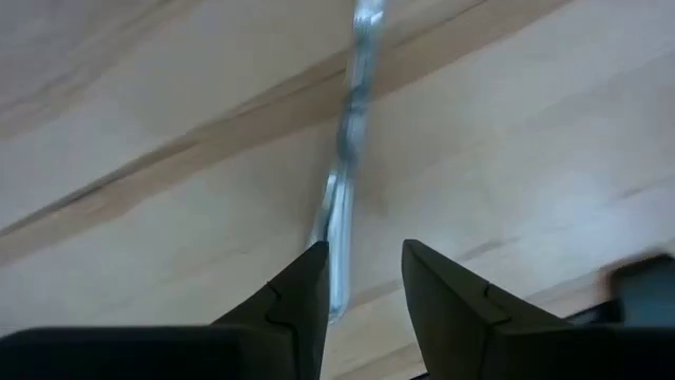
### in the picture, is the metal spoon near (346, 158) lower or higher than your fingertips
higher

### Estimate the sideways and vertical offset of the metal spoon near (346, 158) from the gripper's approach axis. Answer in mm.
8 mm to the left; 28 mm up

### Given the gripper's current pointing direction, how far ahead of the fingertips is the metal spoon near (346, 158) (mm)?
11 mm

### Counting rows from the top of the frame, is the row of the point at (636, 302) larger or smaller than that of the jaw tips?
larger

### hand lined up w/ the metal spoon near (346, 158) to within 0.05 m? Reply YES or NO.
YES

